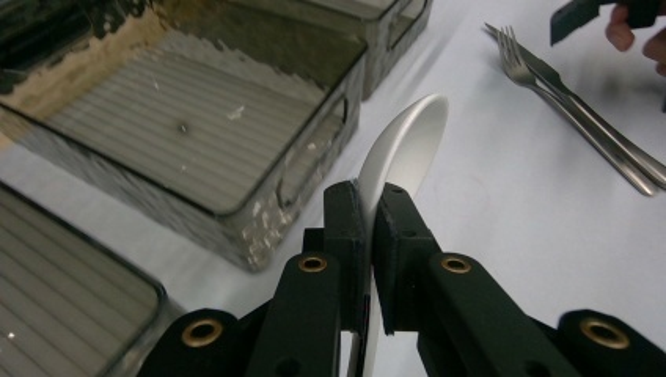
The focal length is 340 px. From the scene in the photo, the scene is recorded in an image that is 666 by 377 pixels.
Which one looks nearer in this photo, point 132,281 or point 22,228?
point 132,281

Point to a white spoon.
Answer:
(402, 150)

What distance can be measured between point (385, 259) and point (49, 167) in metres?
0.29

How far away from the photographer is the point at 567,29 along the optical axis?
0.26 meters

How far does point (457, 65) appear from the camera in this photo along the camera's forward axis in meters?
0.33

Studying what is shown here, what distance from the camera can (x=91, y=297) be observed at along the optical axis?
0.676 ft

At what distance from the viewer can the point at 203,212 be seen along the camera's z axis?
0.510 feet

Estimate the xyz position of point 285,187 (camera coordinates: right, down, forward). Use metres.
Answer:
(-0.027, -0.001, 0.191)

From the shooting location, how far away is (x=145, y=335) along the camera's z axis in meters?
0.13

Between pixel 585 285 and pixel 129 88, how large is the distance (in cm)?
39.1

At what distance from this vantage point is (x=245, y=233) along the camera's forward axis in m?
0.17

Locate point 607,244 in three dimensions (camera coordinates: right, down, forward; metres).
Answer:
(0.185, 0.037, 0.228)

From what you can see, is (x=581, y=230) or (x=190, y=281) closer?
(x=190, y=281)

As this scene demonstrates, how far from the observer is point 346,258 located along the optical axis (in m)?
0.08

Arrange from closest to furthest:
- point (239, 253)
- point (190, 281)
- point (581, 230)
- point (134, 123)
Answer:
1. point (239, 253)
2. point (190, 281)
3. point (581, 230)
4. point (134, 123)

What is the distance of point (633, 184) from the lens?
0.25m

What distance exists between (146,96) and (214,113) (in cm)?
6.9

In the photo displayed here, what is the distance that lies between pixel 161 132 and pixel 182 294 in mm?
142
